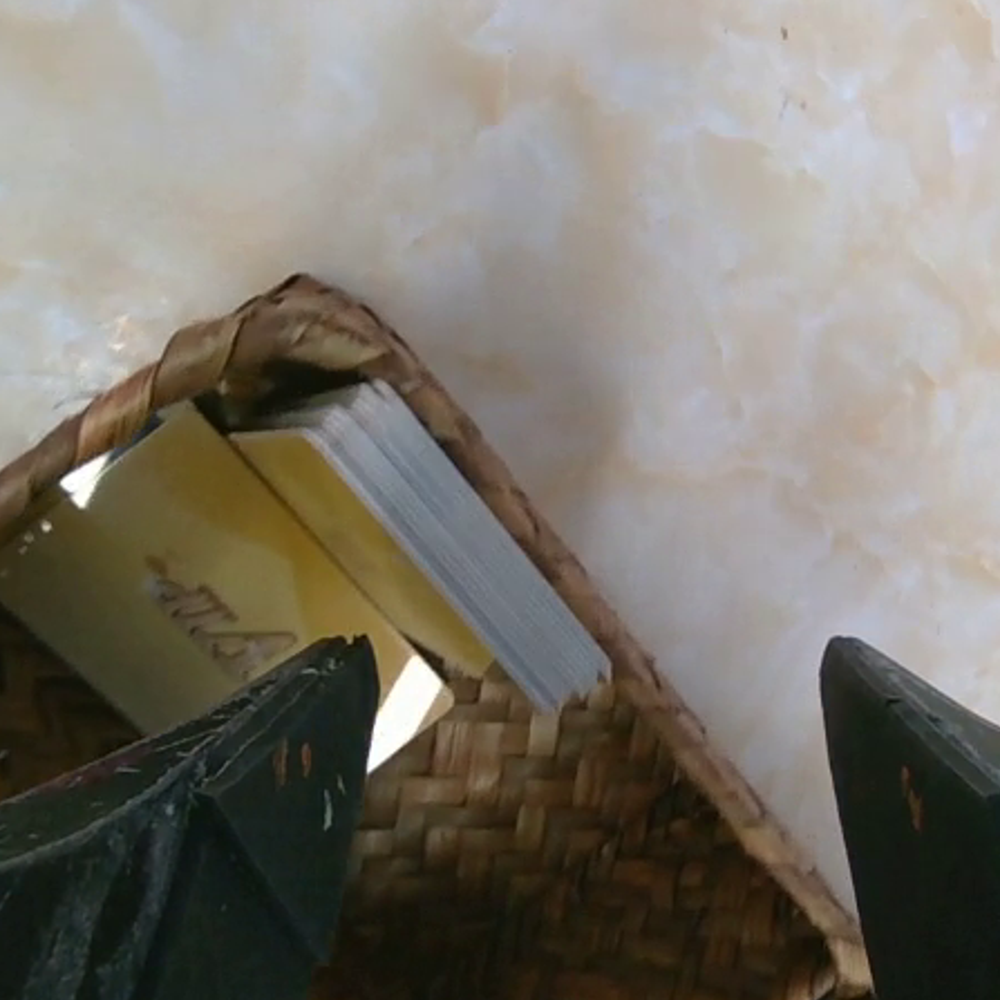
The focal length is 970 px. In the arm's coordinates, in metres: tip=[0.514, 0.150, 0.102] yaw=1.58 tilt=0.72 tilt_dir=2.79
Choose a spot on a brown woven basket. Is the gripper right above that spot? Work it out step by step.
Brown woven basket: at (591, 911)
Where the gripper would land: (590, 659)
Offset right in the image ≈ 0.018 m
Offset up in the image ≈ -0.083 m
Image right, in the arm's axes = (cos(yaw), sin(yaw)) = (cos(1.58), sin(1.58)) = (-0.009, 1.000)
Image up, in the arm's axes = (-sin(yaw), cos(yaw)) = (-1.000, -0.009)
Move = offset right * image right + offset up * image up = 0.018 * (-0.009, 1.000) + (-0.083) * (-1.000, -0.009) = (0.083, 0.019) m
Target = tip + move = (0.514, 0.150) + (0.083, 0.019) = (0.597, 0.169) m
Length of the move = sqrt(0.083^2 + 0.019^2) = 0.085 m
Lined up (within 0.02 m)? 0.085 >= 0.02, so no
